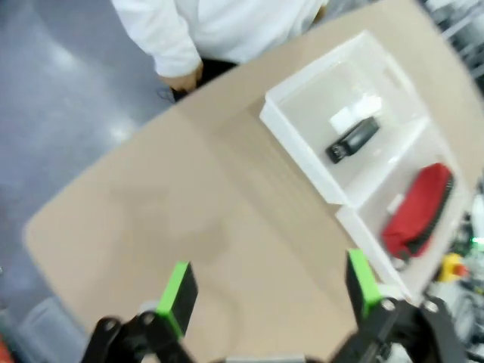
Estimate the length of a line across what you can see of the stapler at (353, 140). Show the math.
Actual size ≈ 3.7 cm
Opposite edges: (346, 131), (360, 148)
Size in pixels = √((360 - 346)² + (148 - 131)²) = 22 px
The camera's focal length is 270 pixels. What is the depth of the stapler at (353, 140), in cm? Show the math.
Depth = focal length × actual size / size in pixels = 270 × 3.7 / 22 = 45.4 cm
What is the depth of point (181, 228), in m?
0.393
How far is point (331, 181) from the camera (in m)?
0.380
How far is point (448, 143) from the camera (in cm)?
56.4
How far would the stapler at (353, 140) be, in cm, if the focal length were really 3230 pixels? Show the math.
Depth = focal length × actual size / size in pixels = 3230 × 3.7 / 22 = 543.2 cm
